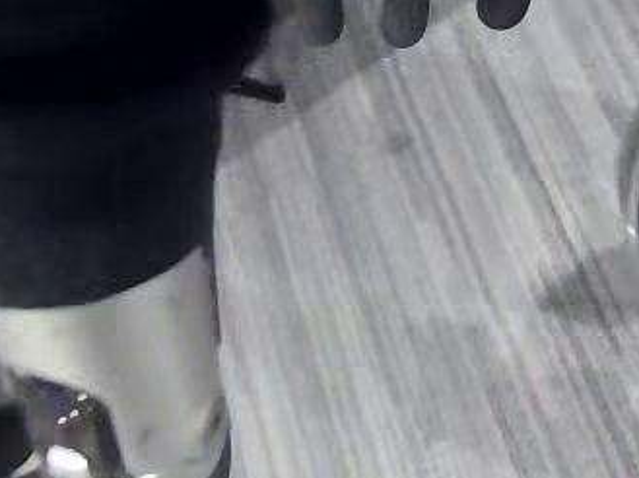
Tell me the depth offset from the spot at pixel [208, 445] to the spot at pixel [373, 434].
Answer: About 25 inches.
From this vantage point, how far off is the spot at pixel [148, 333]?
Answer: About 4 inches.
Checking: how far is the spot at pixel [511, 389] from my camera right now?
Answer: About 26 inches.
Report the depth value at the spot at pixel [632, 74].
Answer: About 24 inches.
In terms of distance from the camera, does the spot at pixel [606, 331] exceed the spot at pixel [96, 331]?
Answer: Yes.
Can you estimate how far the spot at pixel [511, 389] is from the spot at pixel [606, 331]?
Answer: About 5 inches.
